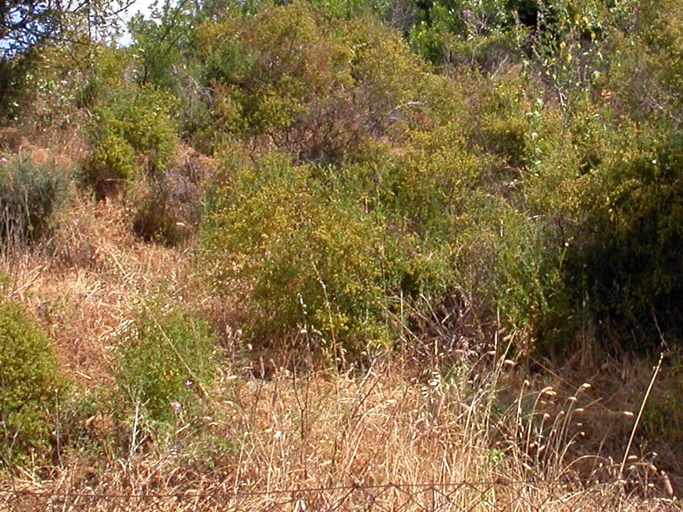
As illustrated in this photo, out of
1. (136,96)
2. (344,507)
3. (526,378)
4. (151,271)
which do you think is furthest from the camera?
(136,96)

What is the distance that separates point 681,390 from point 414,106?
6.02 metres

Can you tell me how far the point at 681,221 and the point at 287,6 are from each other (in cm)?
690

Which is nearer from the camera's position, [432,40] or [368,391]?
[368,391]

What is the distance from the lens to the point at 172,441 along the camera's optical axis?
601cm

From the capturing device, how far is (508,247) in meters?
8.63

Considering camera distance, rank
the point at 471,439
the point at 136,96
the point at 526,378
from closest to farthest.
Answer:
1. the point at 471,439
2. the point at 526,378
3. the point at 136,96

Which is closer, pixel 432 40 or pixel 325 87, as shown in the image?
pixel 325 87

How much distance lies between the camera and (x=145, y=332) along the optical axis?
23.0ft

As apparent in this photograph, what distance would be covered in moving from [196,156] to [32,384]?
20.7 ft

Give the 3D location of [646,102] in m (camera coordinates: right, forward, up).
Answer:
(2.85, 10.78, 1.43)

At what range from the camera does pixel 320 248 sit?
8.18 meters

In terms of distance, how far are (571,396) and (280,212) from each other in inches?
114

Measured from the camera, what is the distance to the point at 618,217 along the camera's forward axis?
27.4 feet

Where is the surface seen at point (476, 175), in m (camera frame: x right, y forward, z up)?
(1.18, 10.15, 0.70)

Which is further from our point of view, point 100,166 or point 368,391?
point 100,166

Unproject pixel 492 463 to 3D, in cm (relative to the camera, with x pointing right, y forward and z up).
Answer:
(73, 564, -100)

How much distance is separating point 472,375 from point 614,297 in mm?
1265

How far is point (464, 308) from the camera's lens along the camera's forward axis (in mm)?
8347

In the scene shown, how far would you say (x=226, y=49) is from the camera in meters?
13.2

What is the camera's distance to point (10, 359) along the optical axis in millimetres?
6270

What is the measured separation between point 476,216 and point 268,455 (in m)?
4.28

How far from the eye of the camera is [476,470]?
18.1ft
